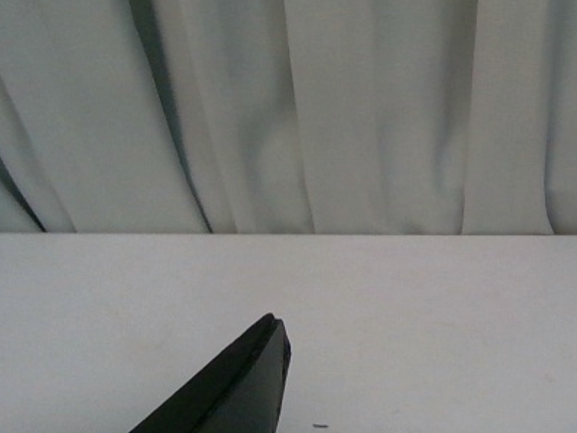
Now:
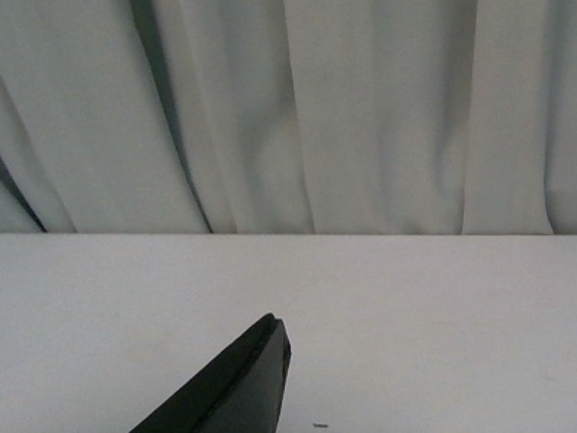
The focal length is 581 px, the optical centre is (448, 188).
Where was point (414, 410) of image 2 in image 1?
[414, 410]
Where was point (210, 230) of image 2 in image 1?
[209, 230]
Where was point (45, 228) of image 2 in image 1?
[45, 228]
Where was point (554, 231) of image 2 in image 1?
[554, 231]
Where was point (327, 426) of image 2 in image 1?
[327, 426]
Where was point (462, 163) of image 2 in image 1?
[462, 163]
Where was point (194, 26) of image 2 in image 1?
[193, 26]
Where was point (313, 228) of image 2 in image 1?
[313, 228]
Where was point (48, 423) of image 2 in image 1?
[47, 423]
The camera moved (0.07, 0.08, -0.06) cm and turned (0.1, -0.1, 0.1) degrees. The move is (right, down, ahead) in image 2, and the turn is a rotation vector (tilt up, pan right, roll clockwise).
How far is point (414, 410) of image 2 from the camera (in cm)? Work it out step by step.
In image 1: (414, 410)
Lens distortion: small
Without the rotation = (414, 410) rotated by (-0.1, 0.1, -0.1) degrees = (415, 411)
Disparity in x = 415 - 414 = 1 px, too small to triangulate
Depth: about 40.1 cm
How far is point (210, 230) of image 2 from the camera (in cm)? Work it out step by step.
In image 1: (209, 230)
Lens distortion: small
Without the rotation = (209, 230) rotated by (-0.1, 0.1, -0.1) degrees = (210, 231)
Disparity in y = 231 - 230 = 1 px, too small to triangulate
Depth: about 58.1 cm
